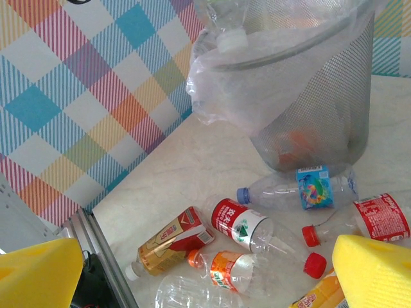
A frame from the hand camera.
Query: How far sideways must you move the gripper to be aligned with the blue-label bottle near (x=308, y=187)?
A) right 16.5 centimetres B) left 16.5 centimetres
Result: A
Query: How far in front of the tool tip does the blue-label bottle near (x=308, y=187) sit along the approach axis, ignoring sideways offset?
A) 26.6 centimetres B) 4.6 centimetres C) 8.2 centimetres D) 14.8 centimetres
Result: A
